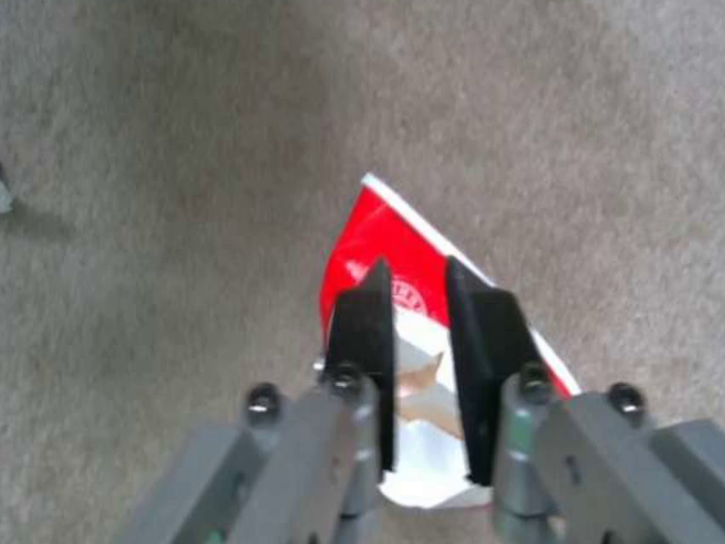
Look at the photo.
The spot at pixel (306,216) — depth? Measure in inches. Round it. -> It's 10 in away.
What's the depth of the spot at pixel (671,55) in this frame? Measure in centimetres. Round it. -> Depth: 28 cm.
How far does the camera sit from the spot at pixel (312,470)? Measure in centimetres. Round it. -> Depth: 7 cm.
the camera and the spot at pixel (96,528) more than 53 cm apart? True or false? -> False
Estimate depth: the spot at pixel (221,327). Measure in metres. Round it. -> Roughly 0.24 m from the viewpoint.
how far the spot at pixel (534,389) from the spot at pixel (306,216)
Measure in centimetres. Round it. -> 19 cm or so.
